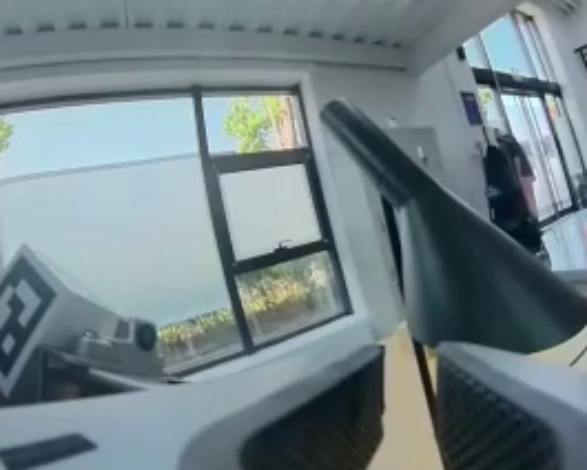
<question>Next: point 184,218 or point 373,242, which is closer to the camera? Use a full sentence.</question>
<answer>In this photo, of point 184,218 and point 373,242, the one closer to the camera is point 373,242.</answer>
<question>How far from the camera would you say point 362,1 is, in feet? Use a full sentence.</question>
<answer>The camera sees point 362,1 at a depth of 7.4 ft.</answer>
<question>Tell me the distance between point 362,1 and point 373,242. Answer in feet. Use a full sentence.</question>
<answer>Point 373,242 lies at a distance from point 362,1 of about 6.3 ft.</answer>
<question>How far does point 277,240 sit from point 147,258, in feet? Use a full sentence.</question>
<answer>Point 147,258 and point 277,240 sit about 3.3 ft from each other.</answer>
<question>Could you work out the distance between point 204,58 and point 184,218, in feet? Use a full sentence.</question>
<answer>The distance of point 204,58 from point 184,218 is about 4.0 ft.</answer>
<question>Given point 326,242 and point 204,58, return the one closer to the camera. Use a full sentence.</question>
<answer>Of point 326,242 and point 204,58, nearest the camera position is point 204,58.</answer>
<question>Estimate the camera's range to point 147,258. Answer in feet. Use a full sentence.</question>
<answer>In camera coordinates, point 147,258 has a depth of 8.4 ft.</answer>
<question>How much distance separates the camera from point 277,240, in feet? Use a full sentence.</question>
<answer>Point 277,240 has a depth from the camera of 9.3 ft.</answer>
